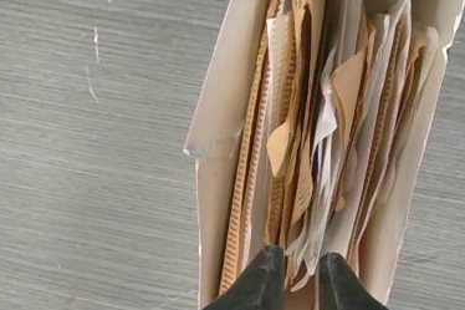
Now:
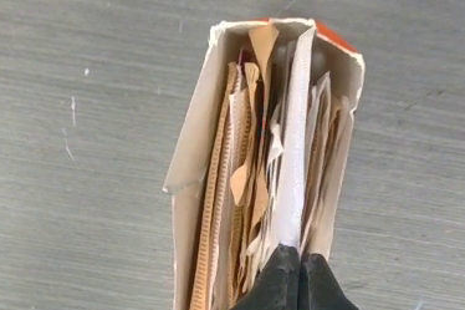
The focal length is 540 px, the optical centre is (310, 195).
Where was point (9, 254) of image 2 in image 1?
[32, 208]
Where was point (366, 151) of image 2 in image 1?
[444, 99]
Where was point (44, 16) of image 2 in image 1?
out of view
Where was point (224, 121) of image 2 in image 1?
[263, 59]
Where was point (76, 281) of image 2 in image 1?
[105, 241]
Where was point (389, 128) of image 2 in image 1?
out of view
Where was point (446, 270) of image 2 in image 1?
out of view
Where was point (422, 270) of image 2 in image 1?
out of view
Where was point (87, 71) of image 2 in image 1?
out of view
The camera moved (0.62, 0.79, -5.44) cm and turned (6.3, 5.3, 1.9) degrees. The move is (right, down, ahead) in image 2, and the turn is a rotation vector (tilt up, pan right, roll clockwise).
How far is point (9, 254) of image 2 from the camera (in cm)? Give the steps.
In image 1: (32, 208)
Lens distortion: small
Corrected for the turn = (32, 208) rotated by (-6.3, -5.3, -1.9) degrees = (-36, 281)
Disparity in x = -36 - 9 = -45 px
Pixels from centre = -36 - 310 = -346 px
Depth = (focal length * move right - pixels from centre * move ahead) / disparity = (540 * 0.62 - (-346) * (-5.44)) / (-45) = (334.8 - 1882.24) / (-45) = -1547.44 / (-45) = 34.4 cm
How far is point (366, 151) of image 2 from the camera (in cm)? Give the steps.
In image 1: (444, 99)
Lens distortion: small
Corrected for the turn = (444, 99) rotated by (-6.3, -5.3, -1.9) degrees = (388, 157)
Disparity in x = 388 - 366 = 22 px
Pixels from centre = 388 - 310 = 78 px
Depth = (focal length * move right - pixels from centre * move ahead) / disparity = (540 * 0.62 - 78 * (-5.44)) / 22 = (334.8 - (-424.32)) / 22 = 759.12 / 22 = 34.5 cm
